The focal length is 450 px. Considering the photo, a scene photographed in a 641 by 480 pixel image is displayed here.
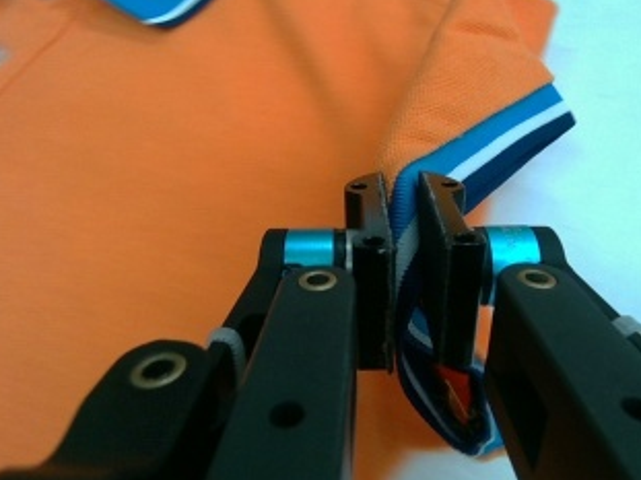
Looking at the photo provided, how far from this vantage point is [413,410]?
13.2 cm

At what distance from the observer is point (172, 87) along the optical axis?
193 millimetres

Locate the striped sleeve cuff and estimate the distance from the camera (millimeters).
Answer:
[505,139], 133 millimeters

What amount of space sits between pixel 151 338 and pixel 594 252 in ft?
0.494

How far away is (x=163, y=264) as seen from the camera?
16.0cm

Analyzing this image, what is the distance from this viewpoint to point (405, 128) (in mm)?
138

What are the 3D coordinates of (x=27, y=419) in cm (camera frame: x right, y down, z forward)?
(-8.9, 5.5, 14.6)

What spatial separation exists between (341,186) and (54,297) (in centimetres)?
10.5

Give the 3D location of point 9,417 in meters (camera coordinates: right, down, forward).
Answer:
(-0.095, 0.054, 0.147)

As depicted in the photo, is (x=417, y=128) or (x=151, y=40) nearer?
(x=417, y=128)

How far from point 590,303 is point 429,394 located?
1.95 inches

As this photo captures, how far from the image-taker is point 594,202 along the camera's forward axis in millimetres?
151

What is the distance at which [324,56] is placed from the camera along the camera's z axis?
0.187 m

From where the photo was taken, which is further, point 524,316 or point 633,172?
point 633,172

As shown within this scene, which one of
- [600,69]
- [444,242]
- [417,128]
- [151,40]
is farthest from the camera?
[151,40]

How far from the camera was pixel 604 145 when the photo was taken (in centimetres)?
16.0

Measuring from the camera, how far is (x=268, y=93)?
185 mm

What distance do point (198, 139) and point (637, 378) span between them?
0.165 meters
